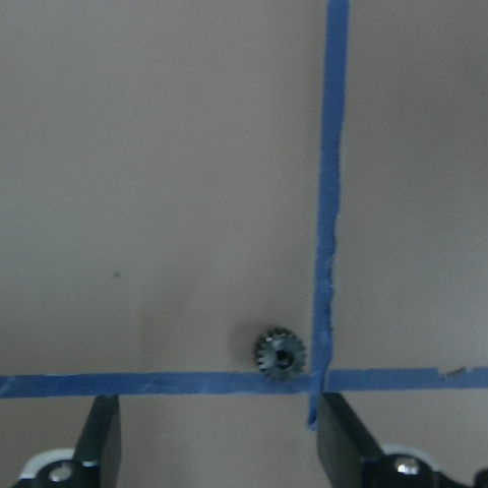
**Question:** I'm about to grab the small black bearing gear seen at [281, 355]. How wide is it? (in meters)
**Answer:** 0.022 m.

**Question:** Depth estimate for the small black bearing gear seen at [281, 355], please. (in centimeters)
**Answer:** 21.6 cm.

